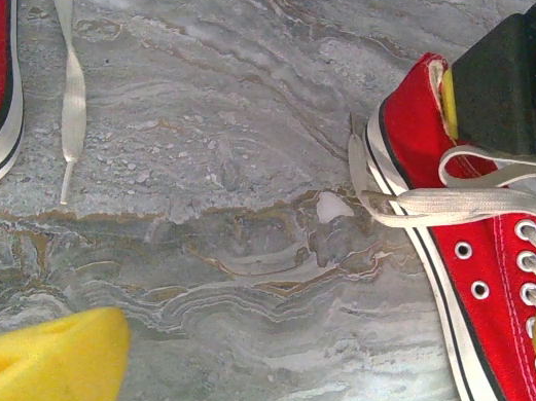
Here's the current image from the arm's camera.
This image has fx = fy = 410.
Prompt: Would a small rightward step of the gripper, as seen by the wrist camera, shrink its side-to-side gap to the shoe at column 479, row 234?
Response: yes

Prompt: Viewed from the camera, which direction does the marble at column 230, row 44 move if it trades places with the shoe at column 479, row 234: right or left?
Response: right

